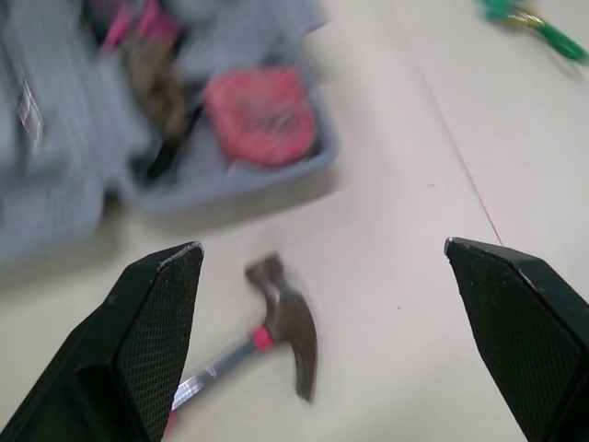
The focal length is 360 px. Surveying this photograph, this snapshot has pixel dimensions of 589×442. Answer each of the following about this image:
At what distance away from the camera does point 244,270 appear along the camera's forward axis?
7.39 inches

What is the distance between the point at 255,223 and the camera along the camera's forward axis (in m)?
0.20

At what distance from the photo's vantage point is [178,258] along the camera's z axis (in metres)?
0.08

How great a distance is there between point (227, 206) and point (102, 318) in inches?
5.19

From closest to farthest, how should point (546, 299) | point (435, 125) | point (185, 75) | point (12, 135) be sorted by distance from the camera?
1. point (546, 299)
2. point (12, 135)
3. point (185, 75)
4. point (435, 125)

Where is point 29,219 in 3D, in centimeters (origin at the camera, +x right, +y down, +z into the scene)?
(-11.0, -0.1, 14.7)

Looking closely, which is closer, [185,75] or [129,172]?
[129,172]

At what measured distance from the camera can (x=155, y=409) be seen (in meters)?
0.07

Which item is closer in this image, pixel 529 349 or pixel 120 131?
pixel 529 349

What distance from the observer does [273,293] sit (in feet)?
0.63

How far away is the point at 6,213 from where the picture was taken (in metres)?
0.15

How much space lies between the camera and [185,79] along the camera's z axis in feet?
0.62

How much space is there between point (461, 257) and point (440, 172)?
188 mm

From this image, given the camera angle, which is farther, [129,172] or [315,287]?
[315,287]

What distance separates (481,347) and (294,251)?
12.6 cm

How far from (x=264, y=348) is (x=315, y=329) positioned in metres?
0.03

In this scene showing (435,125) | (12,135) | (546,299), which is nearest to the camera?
(546,299)

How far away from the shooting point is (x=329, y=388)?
0.618ft

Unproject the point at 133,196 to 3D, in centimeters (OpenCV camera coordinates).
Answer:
(-7.3, -1.2, 16.2)

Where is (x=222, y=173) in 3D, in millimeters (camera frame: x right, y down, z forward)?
(-38, -25, 187)

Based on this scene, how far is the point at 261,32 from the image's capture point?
0.22m

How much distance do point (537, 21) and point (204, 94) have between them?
14.10 inches

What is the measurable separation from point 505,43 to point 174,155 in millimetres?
341
